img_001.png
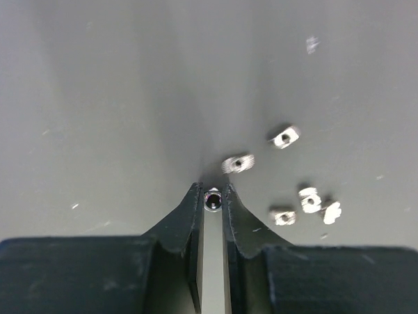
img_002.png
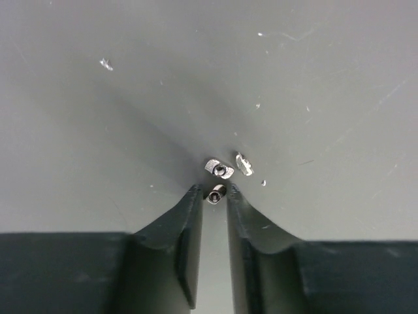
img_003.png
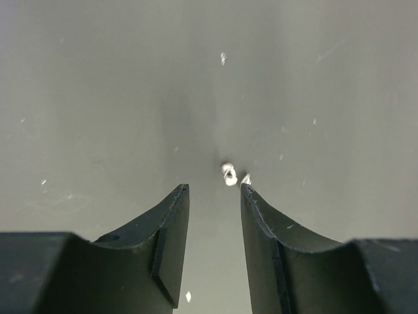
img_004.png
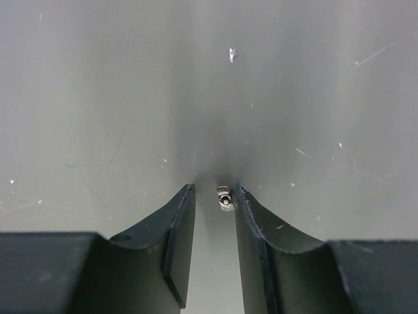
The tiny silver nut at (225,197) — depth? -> Estimated at 0.149 m.
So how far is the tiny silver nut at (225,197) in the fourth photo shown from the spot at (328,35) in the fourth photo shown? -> Looks like 0.103 m.
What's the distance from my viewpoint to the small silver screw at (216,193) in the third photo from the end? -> 0.149 m from the camera.
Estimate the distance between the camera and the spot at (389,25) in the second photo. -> The spot at (389,25) in the second photo sits about 0.121 m away.
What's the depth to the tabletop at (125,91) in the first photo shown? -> About 0.138 m.
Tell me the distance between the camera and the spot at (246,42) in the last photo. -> 0.134 m from the camera.
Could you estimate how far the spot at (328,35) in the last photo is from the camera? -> It's roughly 0.130 m from the lens.
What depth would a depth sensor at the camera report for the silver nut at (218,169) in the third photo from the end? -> Somewhere near 0.144 m.
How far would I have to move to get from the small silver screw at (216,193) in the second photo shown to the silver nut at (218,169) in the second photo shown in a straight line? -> I'd say 0.015 m.
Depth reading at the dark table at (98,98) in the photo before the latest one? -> 0.174 m.
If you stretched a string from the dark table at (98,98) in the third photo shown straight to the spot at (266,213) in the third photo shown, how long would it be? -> approx 0.139 m
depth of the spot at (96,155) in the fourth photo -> Close to 0.152 m.
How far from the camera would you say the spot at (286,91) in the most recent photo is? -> About 0.138 m from the camera.
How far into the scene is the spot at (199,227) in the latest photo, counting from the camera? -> It's 0.158 m away.
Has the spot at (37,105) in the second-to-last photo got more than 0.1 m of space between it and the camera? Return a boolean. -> true
